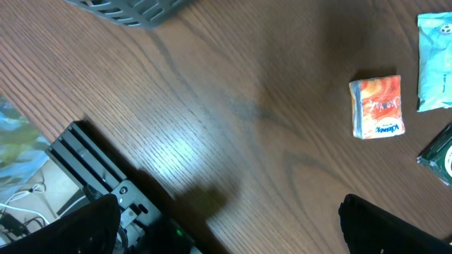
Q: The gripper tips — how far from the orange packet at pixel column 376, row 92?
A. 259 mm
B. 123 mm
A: A.
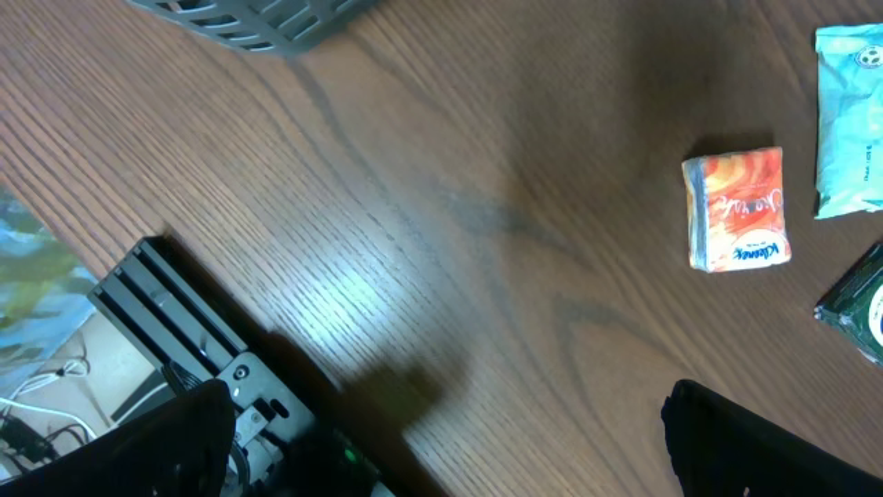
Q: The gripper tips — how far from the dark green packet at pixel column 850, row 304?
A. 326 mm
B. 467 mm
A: A.
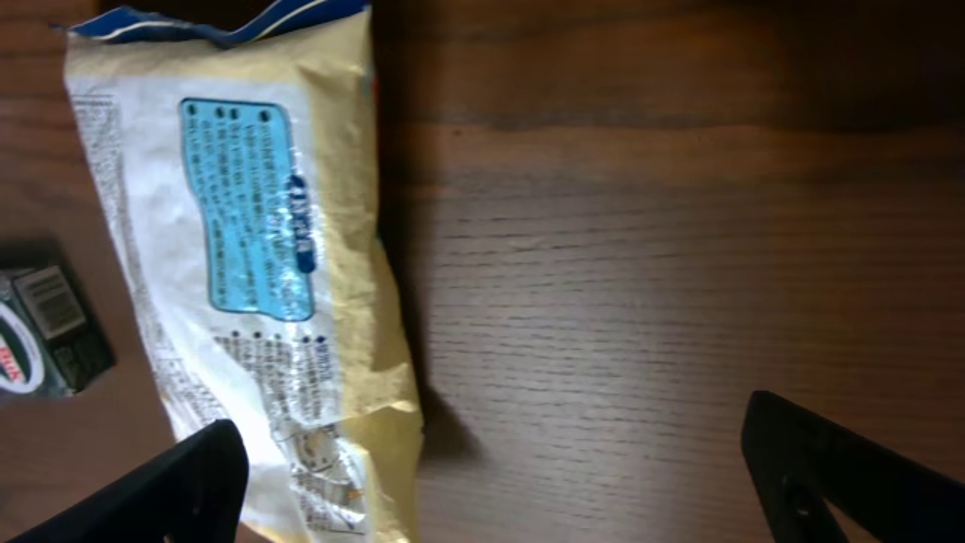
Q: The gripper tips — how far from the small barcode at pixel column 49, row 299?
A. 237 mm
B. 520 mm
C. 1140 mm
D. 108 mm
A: A.
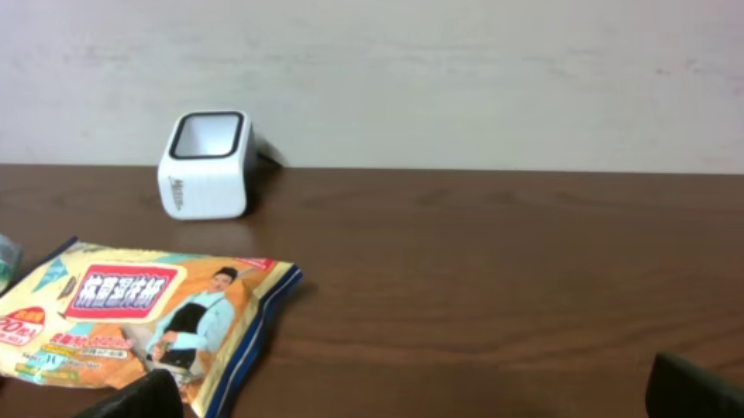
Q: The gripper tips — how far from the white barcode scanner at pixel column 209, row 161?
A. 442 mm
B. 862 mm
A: A.
